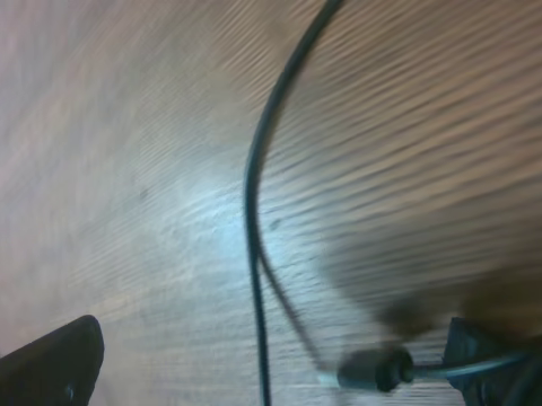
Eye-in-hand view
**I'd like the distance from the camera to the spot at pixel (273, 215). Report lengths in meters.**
Close to 0.130 m.

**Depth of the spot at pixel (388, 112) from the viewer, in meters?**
The depth is 0.103 m.

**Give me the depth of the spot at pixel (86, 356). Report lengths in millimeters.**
Somewhere near 88 mm.

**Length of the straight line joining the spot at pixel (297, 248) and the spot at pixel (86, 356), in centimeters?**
It's about 6.8 cm.

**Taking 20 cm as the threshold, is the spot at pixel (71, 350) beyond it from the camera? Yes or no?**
No.

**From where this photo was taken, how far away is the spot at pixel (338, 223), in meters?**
The spot at pixel (338, 223) sits about 0.115 m away.

